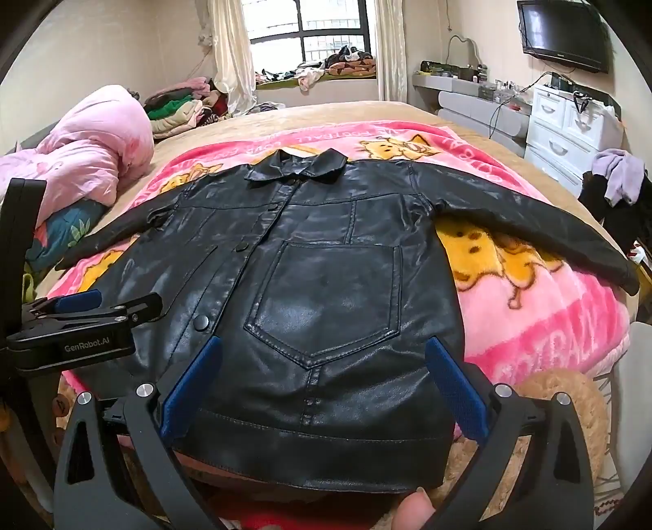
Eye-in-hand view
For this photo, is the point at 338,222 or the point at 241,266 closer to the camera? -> point at 241,266
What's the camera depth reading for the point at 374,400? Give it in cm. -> 15.1
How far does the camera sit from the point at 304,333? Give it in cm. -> 19.9
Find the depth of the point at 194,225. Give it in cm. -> 37.5
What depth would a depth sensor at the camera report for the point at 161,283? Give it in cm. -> 26.1
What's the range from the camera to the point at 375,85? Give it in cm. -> 230.1
